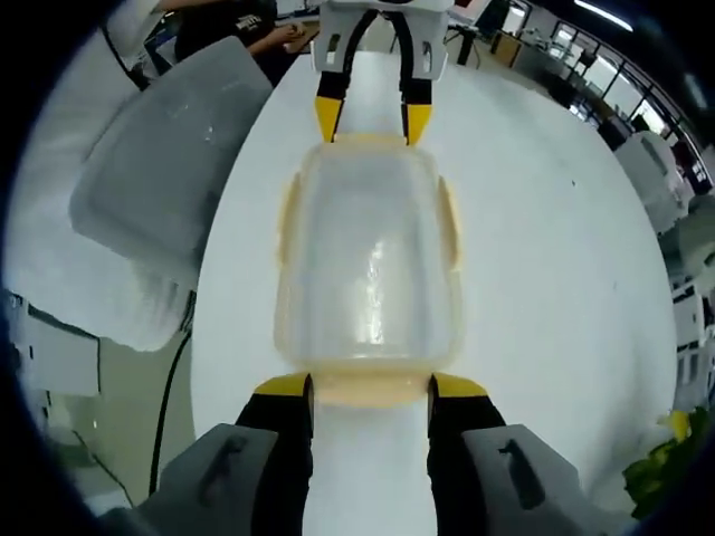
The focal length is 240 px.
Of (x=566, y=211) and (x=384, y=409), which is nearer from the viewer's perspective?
(x=384, y=409)

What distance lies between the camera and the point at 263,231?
0.232 m

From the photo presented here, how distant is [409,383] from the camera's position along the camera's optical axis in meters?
0.112

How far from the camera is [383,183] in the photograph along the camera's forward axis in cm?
23.4

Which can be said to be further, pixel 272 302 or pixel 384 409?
pixel 272 302

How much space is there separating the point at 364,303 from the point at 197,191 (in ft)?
0.877

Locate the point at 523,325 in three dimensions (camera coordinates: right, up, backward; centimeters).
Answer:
(16.6, -5.7, -20.7)

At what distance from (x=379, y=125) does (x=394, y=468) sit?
0.417 m

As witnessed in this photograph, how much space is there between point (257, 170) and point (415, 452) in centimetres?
36.2

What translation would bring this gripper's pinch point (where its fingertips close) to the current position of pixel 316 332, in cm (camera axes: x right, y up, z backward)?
(-5.0, 0.9, -4.8)

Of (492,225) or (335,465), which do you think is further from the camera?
(492,225)

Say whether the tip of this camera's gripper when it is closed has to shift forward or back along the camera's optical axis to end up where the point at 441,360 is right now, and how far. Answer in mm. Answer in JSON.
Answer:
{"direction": "forward", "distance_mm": 61}

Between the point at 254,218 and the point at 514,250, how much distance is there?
0.300m

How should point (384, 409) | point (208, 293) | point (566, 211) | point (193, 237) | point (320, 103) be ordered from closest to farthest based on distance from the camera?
point (320, 103)
point (384, 409)
point (208, 293)
point (193, 237)
point (566, 211)

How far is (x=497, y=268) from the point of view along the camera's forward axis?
0.228m

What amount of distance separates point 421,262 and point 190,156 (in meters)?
0.329

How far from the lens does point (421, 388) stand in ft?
0.363

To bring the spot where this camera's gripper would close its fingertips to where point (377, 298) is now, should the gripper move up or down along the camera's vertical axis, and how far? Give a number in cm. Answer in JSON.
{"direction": "up", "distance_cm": 3.4}

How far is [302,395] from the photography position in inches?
3.31

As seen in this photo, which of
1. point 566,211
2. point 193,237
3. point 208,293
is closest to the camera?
point 208,293

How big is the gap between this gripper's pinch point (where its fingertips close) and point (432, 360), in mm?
74

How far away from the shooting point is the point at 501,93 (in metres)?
0.421

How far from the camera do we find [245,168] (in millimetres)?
267

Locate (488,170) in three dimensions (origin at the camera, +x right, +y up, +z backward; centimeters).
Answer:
(17.3, 14.4, -28.3)

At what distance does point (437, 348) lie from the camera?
7.34 inches

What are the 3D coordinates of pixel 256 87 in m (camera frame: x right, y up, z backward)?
(-0.215, 0.358, -0.318)

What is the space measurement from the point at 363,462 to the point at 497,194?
1.113 ft
